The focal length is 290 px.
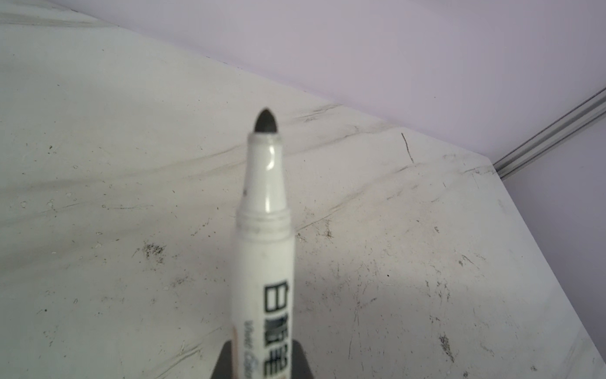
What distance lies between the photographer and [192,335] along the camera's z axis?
0.242 meters

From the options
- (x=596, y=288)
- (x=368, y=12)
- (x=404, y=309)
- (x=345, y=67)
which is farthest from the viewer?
(x=596, y=288)

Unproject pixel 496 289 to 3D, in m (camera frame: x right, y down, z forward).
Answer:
(0.290, 0.143, 0.494)

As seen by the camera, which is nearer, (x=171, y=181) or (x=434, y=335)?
(x=171, y=181)

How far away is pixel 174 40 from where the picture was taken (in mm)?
419

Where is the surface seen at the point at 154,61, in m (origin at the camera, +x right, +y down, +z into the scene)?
(-0.207, -0.165, 0.386)

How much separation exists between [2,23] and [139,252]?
310 millimetres

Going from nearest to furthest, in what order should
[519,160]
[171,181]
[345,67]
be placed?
1. [171,181]
2. [345,67]
3. [519,160]

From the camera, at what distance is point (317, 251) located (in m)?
0.357

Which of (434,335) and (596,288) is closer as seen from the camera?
(434,335)

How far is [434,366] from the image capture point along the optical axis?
0.356 metres

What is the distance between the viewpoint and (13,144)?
0.796 ft

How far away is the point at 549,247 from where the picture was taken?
0.672 metres

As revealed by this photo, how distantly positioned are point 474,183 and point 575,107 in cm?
24.0

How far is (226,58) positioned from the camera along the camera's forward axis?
0.456 meters

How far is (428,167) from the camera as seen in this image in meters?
0.592

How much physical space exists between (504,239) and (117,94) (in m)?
0.662

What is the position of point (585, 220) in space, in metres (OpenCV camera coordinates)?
(0.527, 0.056, 0.638)

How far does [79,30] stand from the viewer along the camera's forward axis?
1.144 feet

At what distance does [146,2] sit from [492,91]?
0.603m

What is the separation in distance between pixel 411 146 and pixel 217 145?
39.8 centimetres

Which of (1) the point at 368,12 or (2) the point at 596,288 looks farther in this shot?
(2) the point at 596,288

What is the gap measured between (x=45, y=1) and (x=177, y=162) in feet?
0.911
